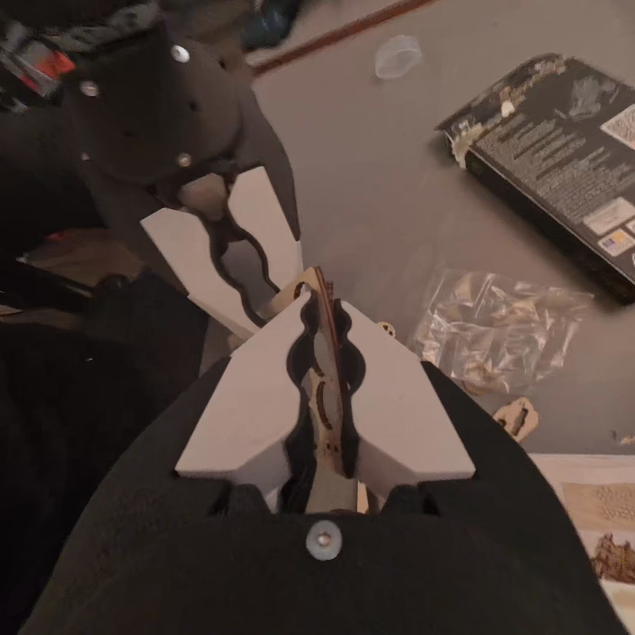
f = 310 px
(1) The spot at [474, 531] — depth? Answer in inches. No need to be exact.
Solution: 2 in
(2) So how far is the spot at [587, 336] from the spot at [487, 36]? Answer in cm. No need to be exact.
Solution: 30 cm
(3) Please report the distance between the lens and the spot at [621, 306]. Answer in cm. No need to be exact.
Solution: 19 cm
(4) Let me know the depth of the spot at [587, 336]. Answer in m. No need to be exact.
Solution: 0.19 m
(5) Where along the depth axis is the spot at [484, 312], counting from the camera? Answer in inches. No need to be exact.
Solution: 8 in
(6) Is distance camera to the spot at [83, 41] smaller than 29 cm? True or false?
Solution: true
